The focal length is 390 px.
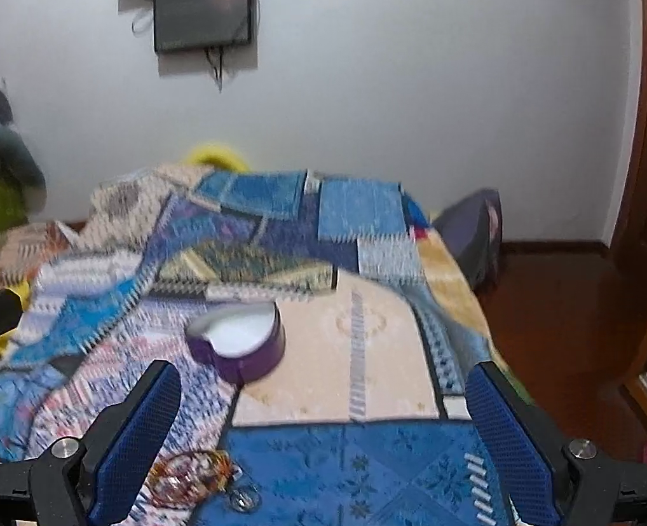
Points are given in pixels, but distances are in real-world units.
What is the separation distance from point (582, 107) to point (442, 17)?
827mm

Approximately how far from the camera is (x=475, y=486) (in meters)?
0.215

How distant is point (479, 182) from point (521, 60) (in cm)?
60.8

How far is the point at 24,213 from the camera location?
60.76 inches

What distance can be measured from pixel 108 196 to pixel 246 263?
0.473m

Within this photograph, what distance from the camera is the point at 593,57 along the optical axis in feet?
4.506

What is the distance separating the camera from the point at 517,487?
3.20 inches

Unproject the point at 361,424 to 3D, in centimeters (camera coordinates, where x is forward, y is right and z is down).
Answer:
(27.6, 2.8, 12.0)

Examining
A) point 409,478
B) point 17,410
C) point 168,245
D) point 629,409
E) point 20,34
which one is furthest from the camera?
point 20,34

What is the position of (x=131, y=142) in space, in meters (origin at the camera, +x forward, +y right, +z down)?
(1.508, -0.830, -0.525)

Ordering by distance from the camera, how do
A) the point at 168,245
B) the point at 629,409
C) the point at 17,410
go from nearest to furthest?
the point at 17,410 → the point at 168,245 → the point at 629,409

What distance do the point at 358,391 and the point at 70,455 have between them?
0.268m

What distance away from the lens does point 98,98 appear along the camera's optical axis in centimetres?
139.9

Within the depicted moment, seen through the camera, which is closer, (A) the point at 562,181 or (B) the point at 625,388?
(B) the point at 625,388

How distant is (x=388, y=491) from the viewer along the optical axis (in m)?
0.218

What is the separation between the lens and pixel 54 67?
130.0 centimetres

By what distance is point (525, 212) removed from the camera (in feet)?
5.763

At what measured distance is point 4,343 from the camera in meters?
0.515

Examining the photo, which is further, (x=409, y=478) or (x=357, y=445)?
(x=357, y=445)

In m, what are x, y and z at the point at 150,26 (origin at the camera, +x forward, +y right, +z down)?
(1.283, -0.705, -0.967)

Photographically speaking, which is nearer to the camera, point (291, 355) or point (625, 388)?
point (291, 355)

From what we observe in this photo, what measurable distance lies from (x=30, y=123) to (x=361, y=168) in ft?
5.220

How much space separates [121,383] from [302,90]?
1.388 m
